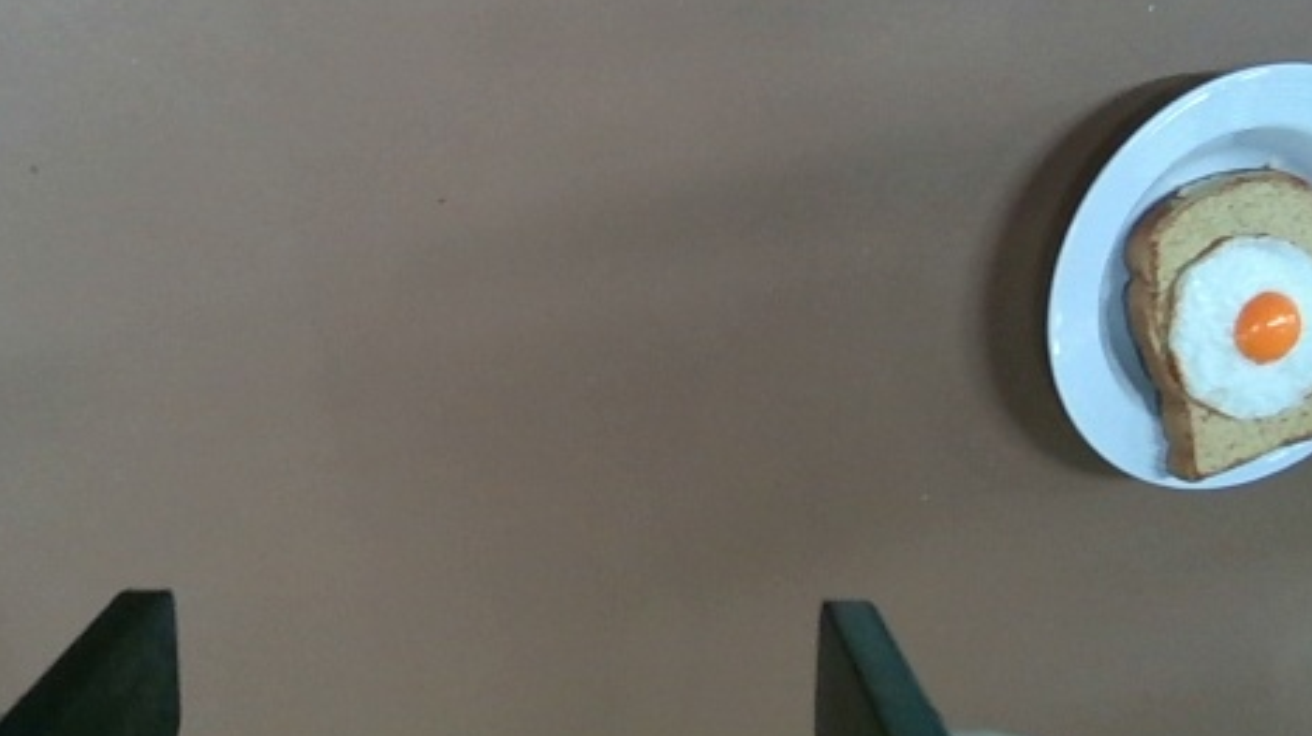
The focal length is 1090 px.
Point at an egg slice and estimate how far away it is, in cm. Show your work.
Location: (1254, 304)
Edge pixels: (1258, 237), (1258, 417)
Span in pixels = 417 - 237 = 180 px
True span ~ 8.9 cm
Depth = focal length * true span / span in pixels = 1090 * 8.9 / 180 = 53.9 cm
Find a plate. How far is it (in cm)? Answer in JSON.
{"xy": [1310, 122], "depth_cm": 51.9}
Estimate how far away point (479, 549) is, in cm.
53.7
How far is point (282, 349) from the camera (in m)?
0.493
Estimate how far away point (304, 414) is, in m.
0.503
